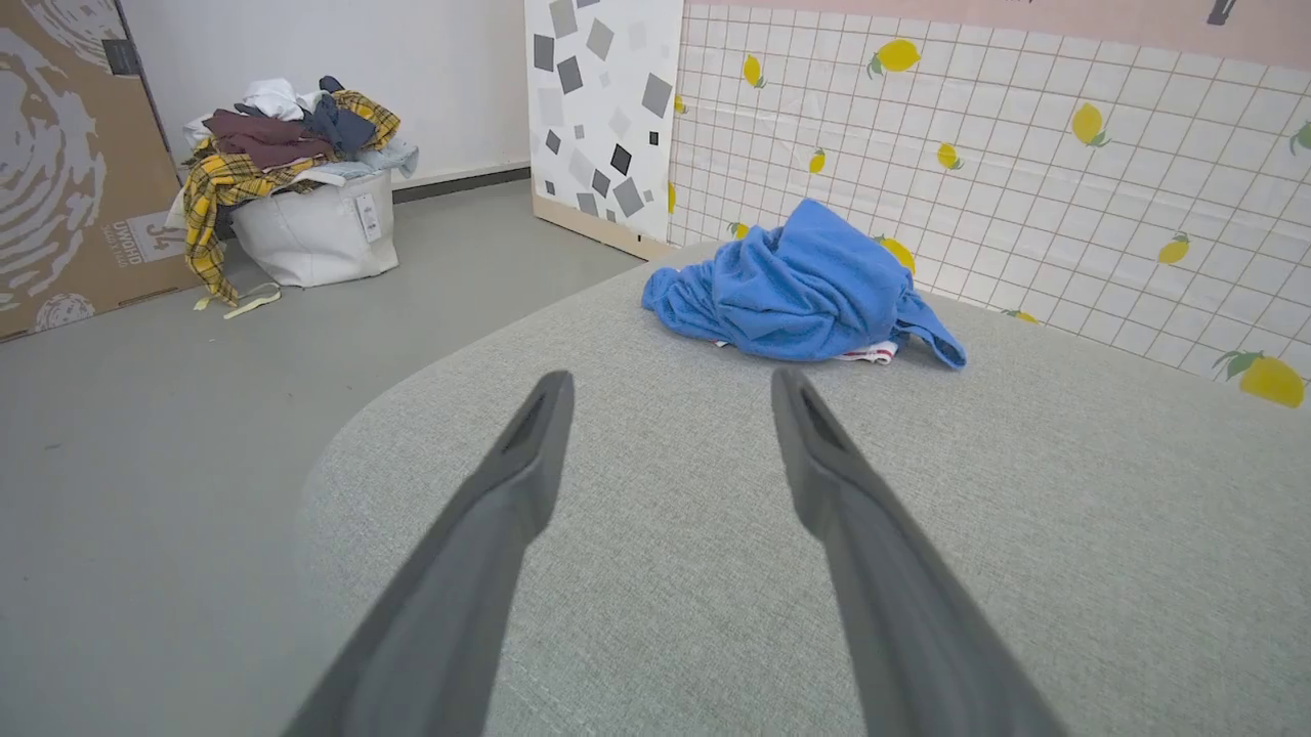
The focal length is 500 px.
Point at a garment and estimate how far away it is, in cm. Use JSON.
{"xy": [270, 139], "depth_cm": 100.0}
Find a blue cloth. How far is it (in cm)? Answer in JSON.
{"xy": [799, 295], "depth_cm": 33.0}
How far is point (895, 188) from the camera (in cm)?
93.3
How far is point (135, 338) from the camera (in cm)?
101.7
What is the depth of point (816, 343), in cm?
34.2
